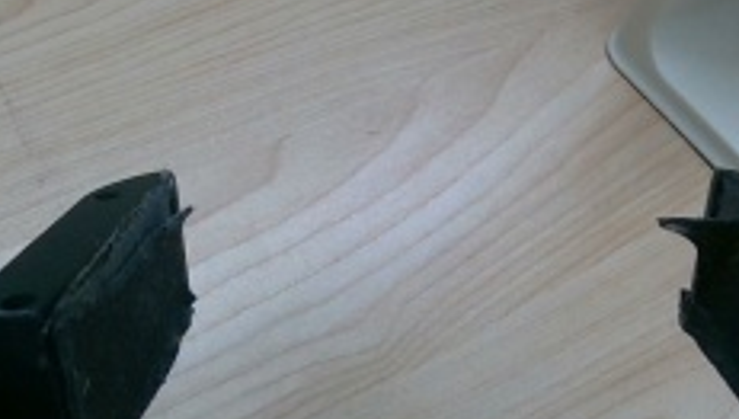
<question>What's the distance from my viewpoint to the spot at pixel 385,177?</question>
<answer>218 mm</answer>
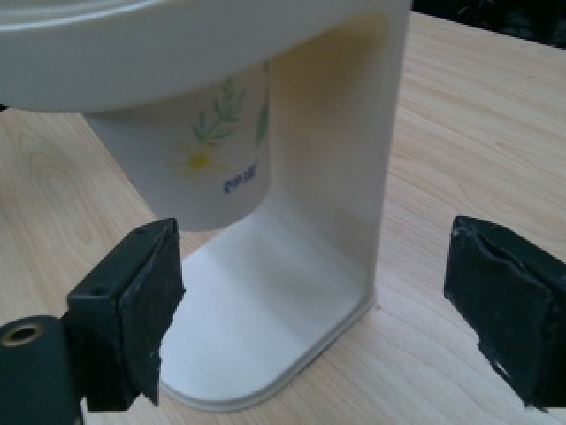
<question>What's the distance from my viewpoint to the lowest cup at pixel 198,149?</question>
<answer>112 mm</answer>
